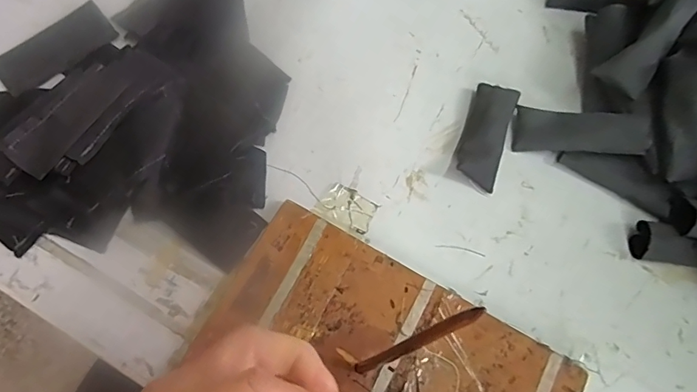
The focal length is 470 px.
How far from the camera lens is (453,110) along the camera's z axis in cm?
46.9

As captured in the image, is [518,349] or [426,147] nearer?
[518,349]

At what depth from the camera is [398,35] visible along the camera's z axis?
1.609ft

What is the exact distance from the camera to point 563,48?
20.31 inches

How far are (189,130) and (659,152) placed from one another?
1.340 ft

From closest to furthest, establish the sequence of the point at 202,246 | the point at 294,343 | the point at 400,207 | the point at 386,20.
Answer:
the point at 294,343 → the point at 202,246 → the point at 400,207 → the point at 386,20

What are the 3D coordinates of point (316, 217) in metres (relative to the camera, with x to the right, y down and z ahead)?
(-0.029, 0.018, 0.394)

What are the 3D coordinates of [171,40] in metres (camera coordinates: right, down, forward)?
(-0.169, -0.148, 0.426)

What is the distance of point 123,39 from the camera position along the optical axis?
443 millimetres

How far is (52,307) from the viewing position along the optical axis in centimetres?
34.9

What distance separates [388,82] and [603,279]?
25.9cm

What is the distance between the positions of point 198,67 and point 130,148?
9.7 centimetres

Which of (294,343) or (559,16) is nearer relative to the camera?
(294,343)

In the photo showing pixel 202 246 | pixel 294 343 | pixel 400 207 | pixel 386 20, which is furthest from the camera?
pixel 386 20

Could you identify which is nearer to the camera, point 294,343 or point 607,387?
point 294,343

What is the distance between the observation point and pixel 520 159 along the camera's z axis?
1.495ft

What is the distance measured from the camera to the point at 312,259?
15.01 inches

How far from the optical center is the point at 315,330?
1.181 feet

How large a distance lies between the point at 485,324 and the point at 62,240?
1.153ft

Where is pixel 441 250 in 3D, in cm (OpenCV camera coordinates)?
(7.8, 4.7, 41.4)

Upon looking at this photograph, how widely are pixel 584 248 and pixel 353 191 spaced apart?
207 mm

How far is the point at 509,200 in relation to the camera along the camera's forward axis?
440 mm

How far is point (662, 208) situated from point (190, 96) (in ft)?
1.410
